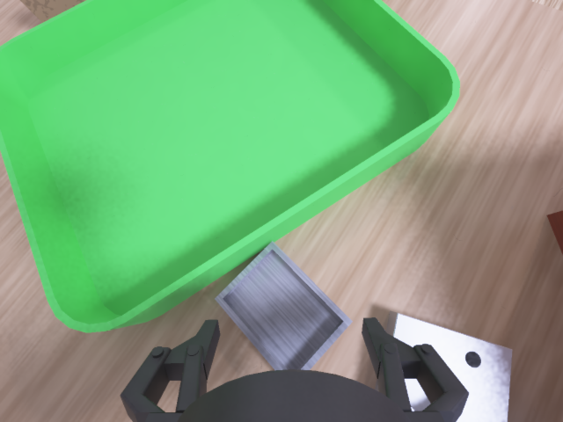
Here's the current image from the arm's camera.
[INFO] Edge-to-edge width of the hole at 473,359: 0.8 cm
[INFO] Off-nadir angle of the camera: 17°
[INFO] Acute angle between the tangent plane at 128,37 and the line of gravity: 89°
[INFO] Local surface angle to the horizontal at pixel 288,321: 0°
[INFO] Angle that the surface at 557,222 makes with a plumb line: 0°
